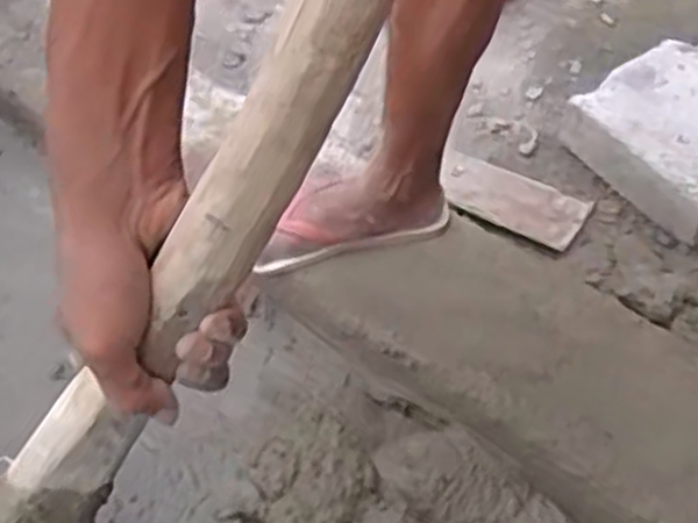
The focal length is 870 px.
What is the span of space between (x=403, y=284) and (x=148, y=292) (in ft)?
1.93

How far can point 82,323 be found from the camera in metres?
0.37

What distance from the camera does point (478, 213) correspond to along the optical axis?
1130 mm

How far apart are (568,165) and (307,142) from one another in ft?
2.98

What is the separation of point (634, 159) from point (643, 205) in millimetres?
61

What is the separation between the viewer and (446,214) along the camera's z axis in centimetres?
99.6

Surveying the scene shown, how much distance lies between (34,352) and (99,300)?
0.71 m

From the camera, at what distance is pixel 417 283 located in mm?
953

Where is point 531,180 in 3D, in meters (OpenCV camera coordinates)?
(0.246, -0.110, 1.169)

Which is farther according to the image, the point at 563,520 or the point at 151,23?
the point at 563,520

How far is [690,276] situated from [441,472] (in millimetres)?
415

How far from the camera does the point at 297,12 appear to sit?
31.1cm

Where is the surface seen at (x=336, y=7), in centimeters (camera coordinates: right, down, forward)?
(-0.4, -9.0, 30.4)

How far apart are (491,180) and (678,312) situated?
29.4 centimetres

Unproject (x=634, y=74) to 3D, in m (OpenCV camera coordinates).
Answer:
(0.380, -0.249, 1.145)

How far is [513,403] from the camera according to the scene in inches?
33.90

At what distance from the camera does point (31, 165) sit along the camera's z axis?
3.947 feet

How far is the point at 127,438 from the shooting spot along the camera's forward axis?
0.44m

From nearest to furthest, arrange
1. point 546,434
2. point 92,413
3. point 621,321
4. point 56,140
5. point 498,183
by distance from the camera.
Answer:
point 56,140, point 92,413, point 546,434, point 621,321, point 498,183

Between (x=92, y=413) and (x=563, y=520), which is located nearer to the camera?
(x=92, y=413)

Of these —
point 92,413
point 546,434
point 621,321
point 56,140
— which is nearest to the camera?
point 56,140

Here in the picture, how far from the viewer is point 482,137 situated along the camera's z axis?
4.070 ft

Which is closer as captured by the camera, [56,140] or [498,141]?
[56,140]
